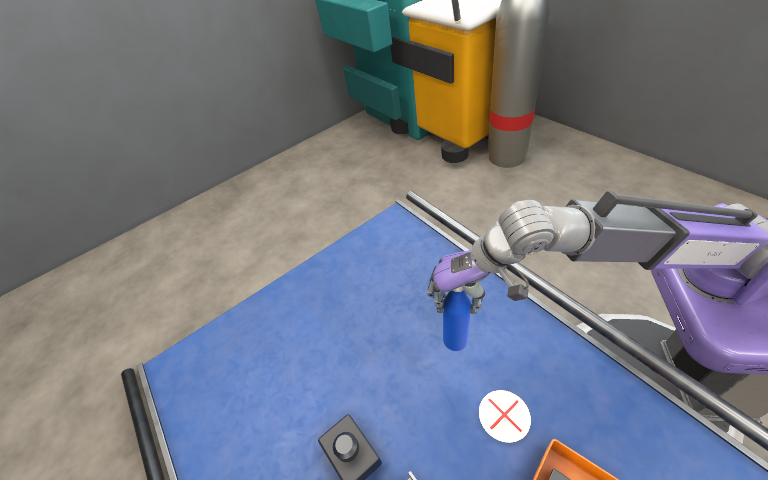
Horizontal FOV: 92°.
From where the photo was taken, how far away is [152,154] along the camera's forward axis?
264.3 cm

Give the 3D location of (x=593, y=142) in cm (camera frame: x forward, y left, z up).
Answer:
(272.4, -152.3, 70.9)

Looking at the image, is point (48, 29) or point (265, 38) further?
point (265, 38)

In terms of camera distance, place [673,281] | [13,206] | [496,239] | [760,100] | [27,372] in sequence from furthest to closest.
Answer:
[13,206], [27,372], [760,100], [673,281], [496,239]

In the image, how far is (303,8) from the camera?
9.036 ft

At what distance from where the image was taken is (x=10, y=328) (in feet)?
7.595

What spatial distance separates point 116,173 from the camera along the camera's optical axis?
101.09 inches

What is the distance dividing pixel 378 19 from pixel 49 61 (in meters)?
1.879

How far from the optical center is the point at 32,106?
2136 millimetres

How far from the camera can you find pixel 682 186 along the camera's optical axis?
2.306 m

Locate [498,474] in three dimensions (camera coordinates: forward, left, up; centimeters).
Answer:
(76.3, -23.3, -47.8)

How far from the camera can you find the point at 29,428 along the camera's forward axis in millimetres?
1845

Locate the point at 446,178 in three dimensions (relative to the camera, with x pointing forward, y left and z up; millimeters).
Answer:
(2689, -448, 441)

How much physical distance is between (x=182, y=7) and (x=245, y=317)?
87.26 inches

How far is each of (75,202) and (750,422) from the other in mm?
3357

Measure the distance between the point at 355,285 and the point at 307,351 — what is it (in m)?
0.240

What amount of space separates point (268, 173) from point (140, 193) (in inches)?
36.09

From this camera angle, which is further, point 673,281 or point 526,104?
point 526,104

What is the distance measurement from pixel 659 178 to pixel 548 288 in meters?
1.964

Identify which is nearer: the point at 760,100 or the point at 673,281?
the point at 673,281

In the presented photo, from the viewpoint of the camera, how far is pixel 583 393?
2.769ft

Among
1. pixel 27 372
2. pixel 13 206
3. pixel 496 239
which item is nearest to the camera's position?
pixel 496 239

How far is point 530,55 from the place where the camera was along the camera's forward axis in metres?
2.103
